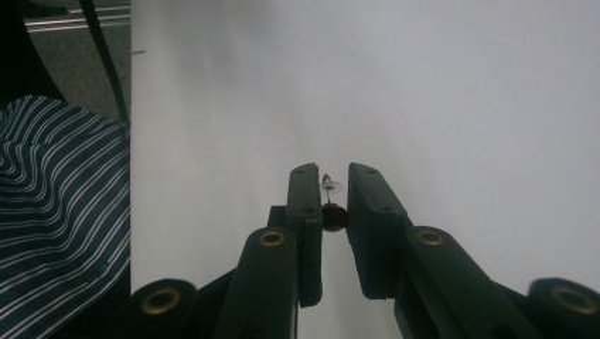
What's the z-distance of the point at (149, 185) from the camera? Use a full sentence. The camera is separated from the point at (149, 185) by 17.1 cm.
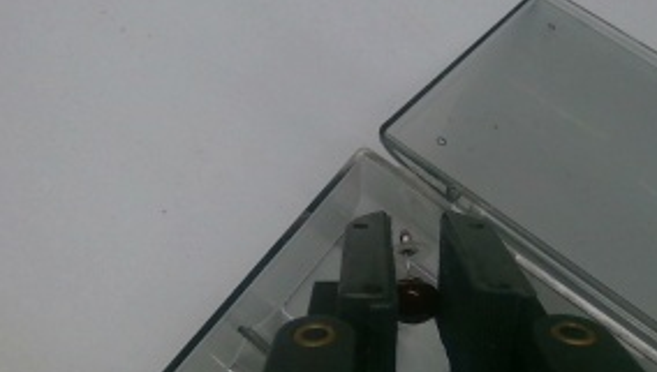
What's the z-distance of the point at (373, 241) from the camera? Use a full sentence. The camera is separated from the point at (373, 241) by 9.9 cm.
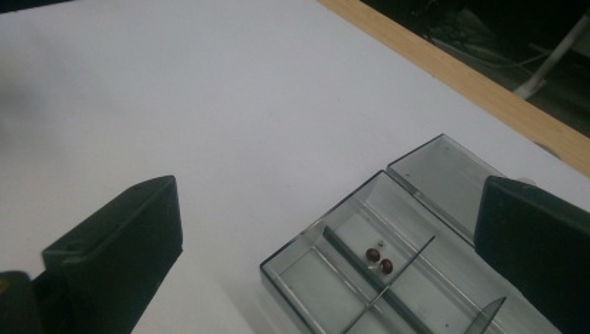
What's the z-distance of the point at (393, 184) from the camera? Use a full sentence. The camera is separated from the point at (393, 184) by 25.5 cm.
